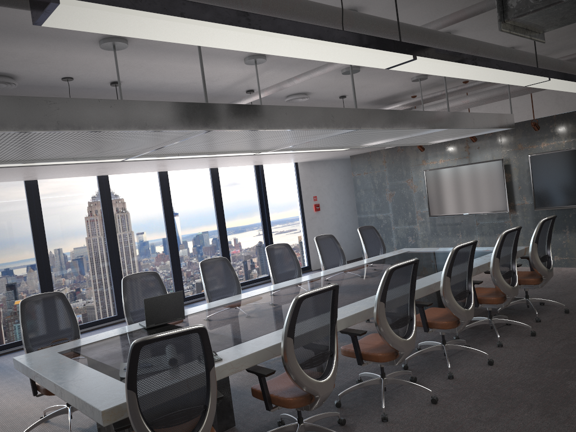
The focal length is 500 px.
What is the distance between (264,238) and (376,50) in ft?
27.6

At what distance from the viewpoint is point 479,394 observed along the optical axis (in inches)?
157

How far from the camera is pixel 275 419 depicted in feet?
13.2

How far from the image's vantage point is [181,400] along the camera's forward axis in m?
2.73

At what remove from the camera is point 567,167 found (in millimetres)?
8029

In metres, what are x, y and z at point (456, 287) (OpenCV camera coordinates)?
(1.55, 0.66, 4.60)

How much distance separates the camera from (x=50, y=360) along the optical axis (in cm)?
385

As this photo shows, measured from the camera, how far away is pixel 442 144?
9.74 m

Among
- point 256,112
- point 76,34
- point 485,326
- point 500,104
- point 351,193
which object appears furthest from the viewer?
point 351,193

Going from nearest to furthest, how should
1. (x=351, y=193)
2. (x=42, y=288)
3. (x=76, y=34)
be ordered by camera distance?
(x=76, y=34) < (x=42, y=288) < (x=351, y=193)

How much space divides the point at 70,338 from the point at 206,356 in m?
2.54

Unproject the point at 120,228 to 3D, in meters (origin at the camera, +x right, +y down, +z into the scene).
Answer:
(-2.95, 0.22, 8.79)

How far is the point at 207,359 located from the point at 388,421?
174 cm

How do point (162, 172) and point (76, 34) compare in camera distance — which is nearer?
point (76, 34)

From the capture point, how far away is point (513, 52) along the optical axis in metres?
4.81

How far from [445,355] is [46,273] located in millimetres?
6217

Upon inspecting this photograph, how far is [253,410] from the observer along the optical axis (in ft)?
13.9

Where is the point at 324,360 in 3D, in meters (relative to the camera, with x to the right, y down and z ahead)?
(0.24, 0.96, 3.33)

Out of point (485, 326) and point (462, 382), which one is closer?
point (462, 382)

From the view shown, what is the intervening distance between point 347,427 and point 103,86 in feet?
15.2

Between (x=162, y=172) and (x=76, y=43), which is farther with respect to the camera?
(x=162, y=172)

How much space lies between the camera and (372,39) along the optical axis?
2.63 meters

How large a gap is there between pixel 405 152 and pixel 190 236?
4730 mm
